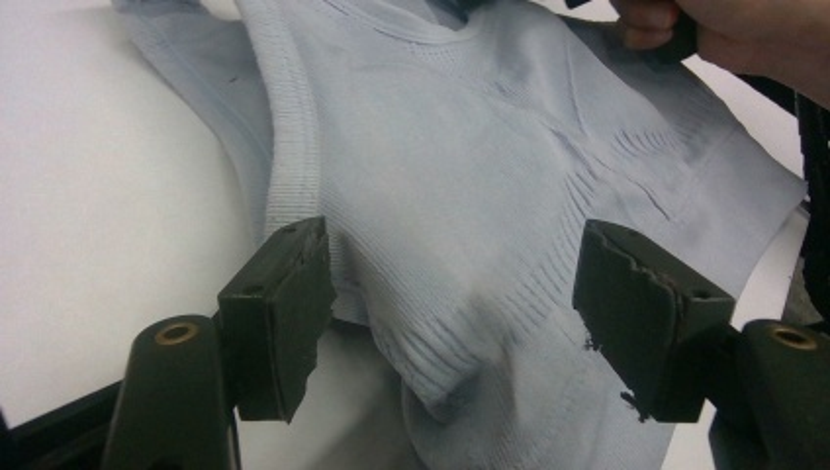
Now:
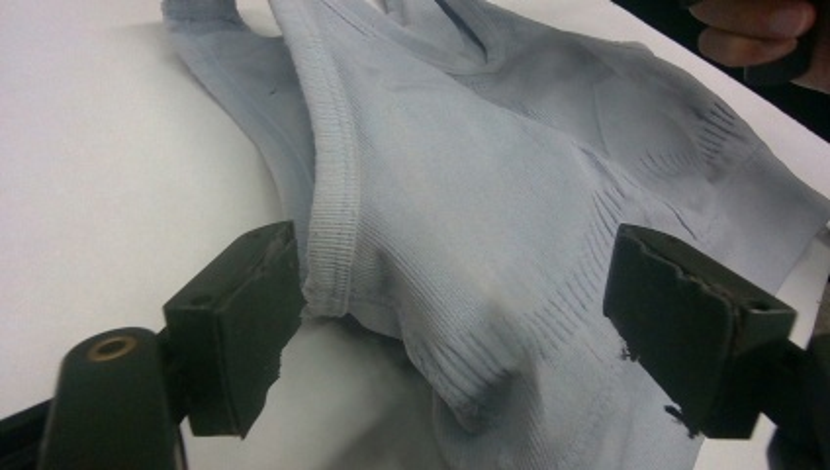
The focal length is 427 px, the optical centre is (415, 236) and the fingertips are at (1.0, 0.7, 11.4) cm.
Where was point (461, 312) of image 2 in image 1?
[427, 297]
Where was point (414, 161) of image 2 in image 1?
[379, 146]
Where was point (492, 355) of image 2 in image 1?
[459, 340]
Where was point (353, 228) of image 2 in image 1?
[312, 211]
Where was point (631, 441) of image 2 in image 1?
[605, 423]
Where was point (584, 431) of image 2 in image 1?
[556, 416]
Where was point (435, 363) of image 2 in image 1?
[401, 350]
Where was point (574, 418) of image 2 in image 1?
[546, 402]
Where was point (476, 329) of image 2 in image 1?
[443, 314]
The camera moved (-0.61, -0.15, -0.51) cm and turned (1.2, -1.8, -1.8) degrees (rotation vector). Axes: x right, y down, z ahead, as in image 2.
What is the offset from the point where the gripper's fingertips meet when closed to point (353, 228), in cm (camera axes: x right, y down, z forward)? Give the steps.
In image 1: (312, 211)
Lens distortion: small
Corrected for the turn = (312, 211) rotated by (-1.2, 1.8, 1.8) degrees = (327, 217)
Parallax in x = 327 - 353 = -26 px
Pixels from centre = 327 - 415 = -88 px
Depth = (focal length * move right - pixels from centre * move ahead) / parallax = (427 * (-0.61) - (-88) * (-0.51)) / (-26) = (-260.47 - 44.88) / (-26) = -305.35 / (-26) = 11.7 cm
Right of the camera = (x - centre x) * depth / focal length = (353 - 415) * 11.7 / 427 = -1.7 cm
Down from the camera = (y - centre y) * depth / focal length = (228 - 236) * 11.7 / 427 = -0.2 cm
Offset = (right, down, depth) - fingertips = (-1.7, -0.2, 11.7) - (1.0, 0.7, 11.4) = (-2.7, -0.9, 0.3) cm
Between the fingers? maybe
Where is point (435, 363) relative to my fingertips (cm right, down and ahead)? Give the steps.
In image 1: (401, 350)
Lens distortion: small
Corrected for the turn = (401, 350) rotated by (-1.2, 1.8, 1.8) degrees = (411, 359)
Parallax in x = 411 - 435 = -24 px
Pixels from centre = 411 - 415 = -4 px
Depth = (focal length * move right - pixels from centre * move ahead) / parallax = (427 * (-0.61) - (-4) * (-0.51)) / (-24) = (-260.47 - 2.04) / (-24) = -262.51 / (-24) = 10.9 cm
Right of the camera = (x - centre x) * depth / focal length = (435 - 415) * 10.9 / 427 = 0.5 cm
Down from the camera = (y - centre y) * depth / focal length = (363 - 236) * 10.9 / 427 = 3.2 cm
Offset = (right, down, depth) - fingertips = (0.5, 3.2, 10.9) - (1.0, 0.7, 11.4) = (-0.5, 2.5, -0.5) cm
Between the fingers? no
